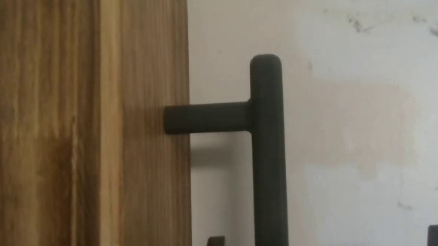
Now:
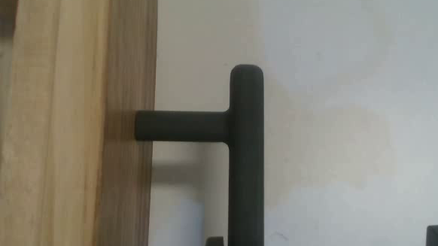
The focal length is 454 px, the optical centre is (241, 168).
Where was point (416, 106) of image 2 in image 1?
out of view
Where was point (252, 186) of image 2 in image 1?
moved
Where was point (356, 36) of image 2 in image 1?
out of view
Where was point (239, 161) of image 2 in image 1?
moved
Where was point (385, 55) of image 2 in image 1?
out of view
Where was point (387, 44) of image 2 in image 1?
out of view
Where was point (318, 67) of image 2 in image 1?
out of view
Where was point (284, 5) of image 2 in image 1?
out of view
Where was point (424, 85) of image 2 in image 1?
out of view
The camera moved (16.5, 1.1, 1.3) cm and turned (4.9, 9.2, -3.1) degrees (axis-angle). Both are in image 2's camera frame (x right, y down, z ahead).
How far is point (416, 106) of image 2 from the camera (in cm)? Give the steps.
In image 1: out of view, so can't triangulate
Estimated depth ~ 27.5 cm
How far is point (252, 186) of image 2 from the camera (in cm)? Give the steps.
In image 1: it moved, so can't triangulate
Estimated depth ~ 16.3 cm
